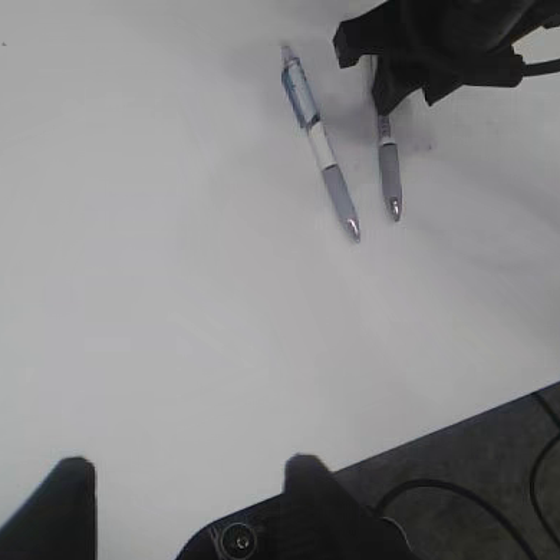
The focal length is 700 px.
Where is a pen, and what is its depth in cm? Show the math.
Pixel: (293, 72)
Endpoints: (281, 46), (354, 240)
Size in the image = sqrt((354 - 281)**2 + (240 - 46)**2) = 207 px
True size ~ 14.8 cm
Distance from the camera = focal length * true size / size in the image = 700 * 14.8 / 207 = 50.0 cm
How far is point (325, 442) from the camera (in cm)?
43.7
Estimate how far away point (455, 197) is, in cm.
49.7
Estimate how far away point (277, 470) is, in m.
0.43
